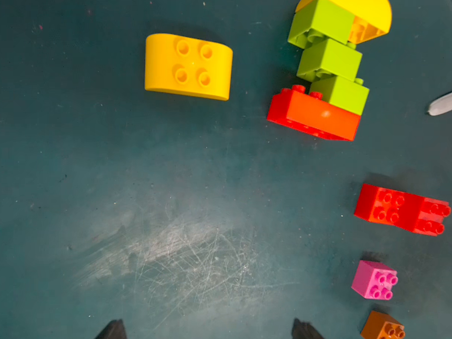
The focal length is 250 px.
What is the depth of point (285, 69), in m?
0.205
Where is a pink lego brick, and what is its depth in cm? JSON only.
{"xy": [376, 278], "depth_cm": 25.6}
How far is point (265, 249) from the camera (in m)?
0.238
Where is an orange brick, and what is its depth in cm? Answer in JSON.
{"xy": [384, 331], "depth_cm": 27.9}
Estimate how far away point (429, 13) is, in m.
0.228
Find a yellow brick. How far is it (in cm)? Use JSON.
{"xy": [189, 65], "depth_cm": 16.7}
